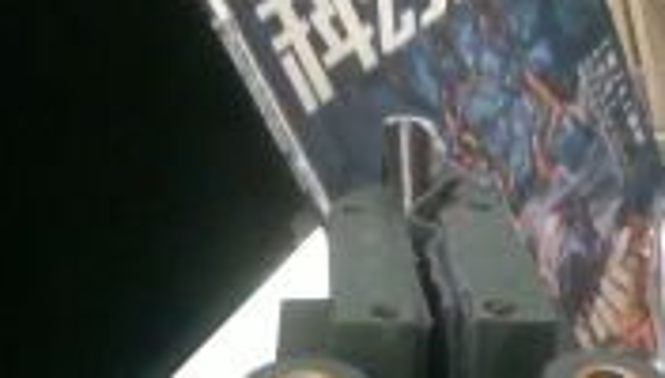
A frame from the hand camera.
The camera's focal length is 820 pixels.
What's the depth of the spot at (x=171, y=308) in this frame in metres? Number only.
1.35

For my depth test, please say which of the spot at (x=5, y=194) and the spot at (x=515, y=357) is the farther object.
spot at (x=5, y=194)

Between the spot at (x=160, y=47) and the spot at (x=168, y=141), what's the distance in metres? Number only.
0.15

